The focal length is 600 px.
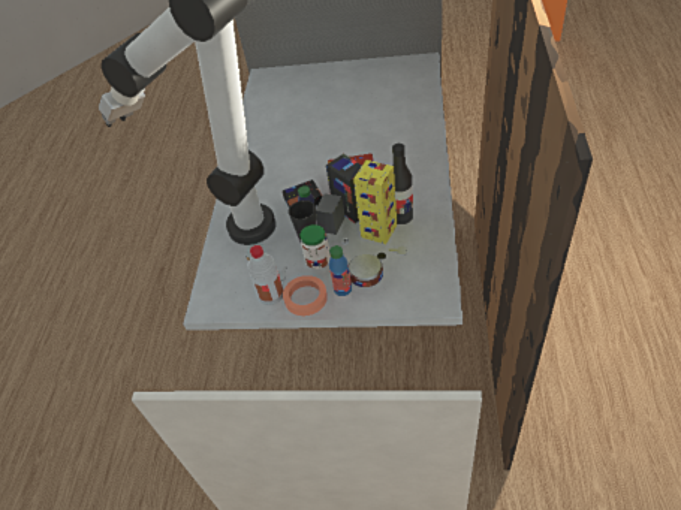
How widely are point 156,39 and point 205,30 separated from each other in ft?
0.589

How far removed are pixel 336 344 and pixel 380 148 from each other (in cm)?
90.1

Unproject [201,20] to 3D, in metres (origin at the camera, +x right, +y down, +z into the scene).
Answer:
(-0.255, -0.429, 1.109)

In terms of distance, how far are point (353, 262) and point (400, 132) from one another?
22.18 inches

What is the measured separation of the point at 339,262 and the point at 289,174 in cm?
50.7

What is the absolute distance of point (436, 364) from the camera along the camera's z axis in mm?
2277

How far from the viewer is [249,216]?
1561 mm

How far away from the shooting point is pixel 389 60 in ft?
6.967

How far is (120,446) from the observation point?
86.19 inches

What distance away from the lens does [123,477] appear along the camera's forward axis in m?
2.104

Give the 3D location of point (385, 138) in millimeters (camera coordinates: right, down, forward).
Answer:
(136, -353, 1839)

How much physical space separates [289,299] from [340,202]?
0.307 m

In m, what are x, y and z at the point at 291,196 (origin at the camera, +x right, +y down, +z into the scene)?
(-0.138, -0.162, 1.669)

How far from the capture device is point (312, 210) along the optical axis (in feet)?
5.066

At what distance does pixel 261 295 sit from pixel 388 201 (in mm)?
385

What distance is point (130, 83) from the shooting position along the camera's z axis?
137.4cm

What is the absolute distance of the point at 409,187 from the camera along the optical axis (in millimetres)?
1504

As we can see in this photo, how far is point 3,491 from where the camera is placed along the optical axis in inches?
83.43
